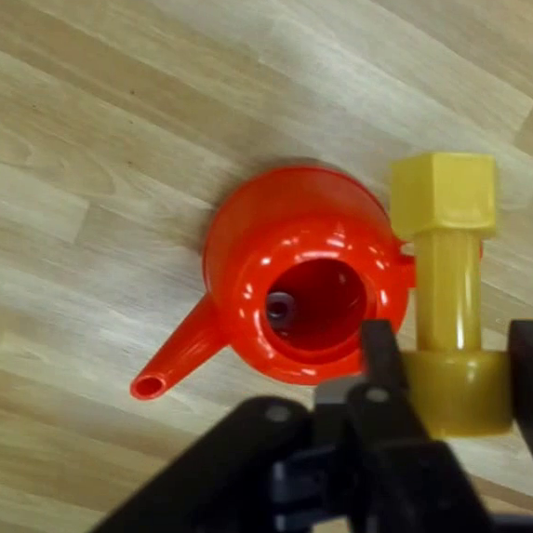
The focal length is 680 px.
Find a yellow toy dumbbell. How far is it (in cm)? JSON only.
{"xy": [441, 180], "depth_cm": 16.3}
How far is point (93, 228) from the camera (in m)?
0.373
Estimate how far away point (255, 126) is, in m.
0.368
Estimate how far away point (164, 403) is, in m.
0.422
